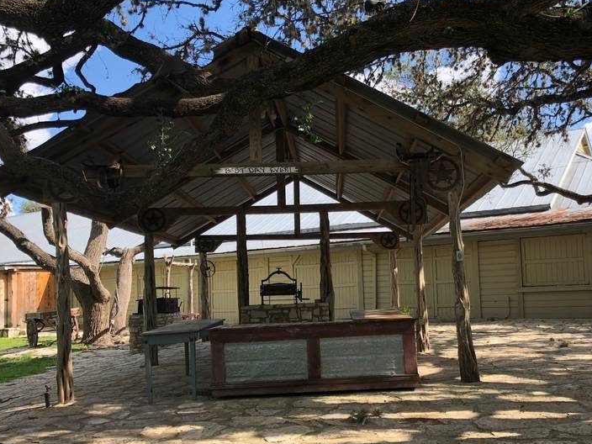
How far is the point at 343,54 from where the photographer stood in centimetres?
594

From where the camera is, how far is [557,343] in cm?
1070

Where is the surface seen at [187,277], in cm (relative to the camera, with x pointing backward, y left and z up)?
(-2306, 430, -219)

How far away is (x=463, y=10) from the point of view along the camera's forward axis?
5.32 meters

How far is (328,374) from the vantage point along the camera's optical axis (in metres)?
7.13

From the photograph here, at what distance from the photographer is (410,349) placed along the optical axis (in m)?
7.07

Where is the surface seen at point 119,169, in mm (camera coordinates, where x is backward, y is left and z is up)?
(-8264, 2478, 741)

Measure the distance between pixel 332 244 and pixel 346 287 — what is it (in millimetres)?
1855

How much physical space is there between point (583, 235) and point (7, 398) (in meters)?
14.2

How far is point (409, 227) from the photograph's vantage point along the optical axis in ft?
38.8

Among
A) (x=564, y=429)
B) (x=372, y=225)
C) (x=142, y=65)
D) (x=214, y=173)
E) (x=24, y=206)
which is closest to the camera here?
(x=564, y=429)

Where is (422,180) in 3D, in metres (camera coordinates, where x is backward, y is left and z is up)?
(-7.60, -1.70, 0.56)

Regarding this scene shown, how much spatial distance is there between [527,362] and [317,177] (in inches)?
239

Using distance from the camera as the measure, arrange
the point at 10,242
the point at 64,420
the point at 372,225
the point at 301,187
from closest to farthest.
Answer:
the point at 64,420
the point at 372,225
the point at 301,187
the point at 10,242

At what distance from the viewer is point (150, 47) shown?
9.08 m

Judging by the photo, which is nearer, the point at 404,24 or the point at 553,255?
the point at 404,24

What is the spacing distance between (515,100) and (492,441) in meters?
8.81

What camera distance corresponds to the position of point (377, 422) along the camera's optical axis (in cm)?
557

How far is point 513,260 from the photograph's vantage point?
16.7 m

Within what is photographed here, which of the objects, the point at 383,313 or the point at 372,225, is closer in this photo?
the point at 383,313

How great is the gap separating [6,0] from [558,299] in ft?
48.8

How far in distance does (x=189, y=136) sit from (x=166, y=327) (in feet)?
9.99

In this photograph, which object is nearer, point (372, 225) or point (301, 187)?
point (372, 225)
